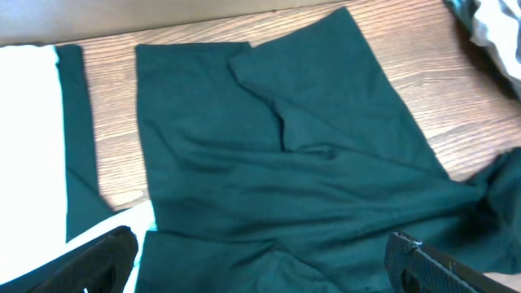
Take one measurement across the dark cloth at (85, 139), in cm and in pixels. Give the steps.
Real size ≈ 27.6 cm
Opposite edges: (80, 48), (90, 227)
Size in the image = √((90 − 80)² + (227 − 48)²) = 179 px
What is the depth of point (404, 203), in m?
0.412
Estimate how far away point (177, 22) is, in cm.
42.7
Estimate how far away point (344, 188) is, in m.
0.408
